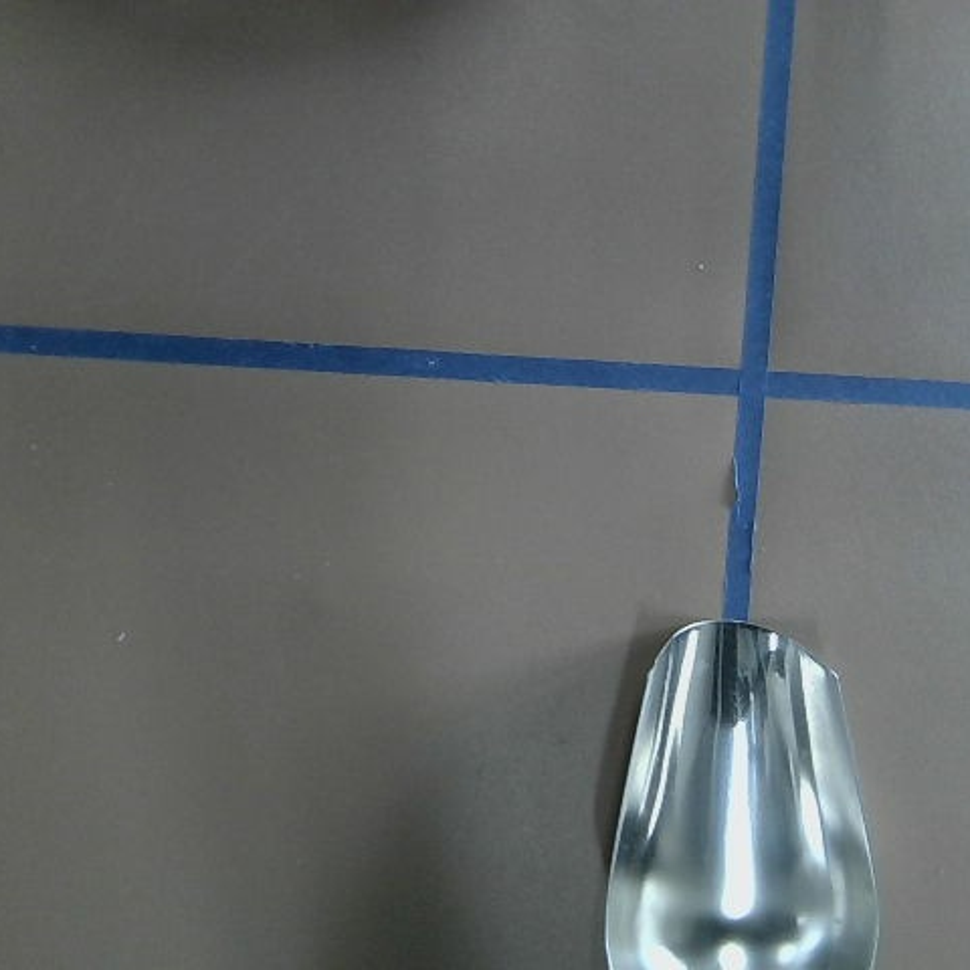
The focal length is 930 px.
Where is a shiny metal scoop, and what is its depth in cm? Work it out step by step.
Position in the image: (740, 857)
Endpoints: (625, 795), (857, 795)
Span in the image = 857 − 625 = 232 px
Actual span ≈ 8.6 cm
Distance = focal length × actual span / span in the image = 930 × 8.6 / 232 = 34.5 cm
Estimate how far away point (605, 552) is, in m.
0.348
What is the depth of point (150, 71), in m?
0.325
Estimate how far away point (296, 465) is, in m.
0.339
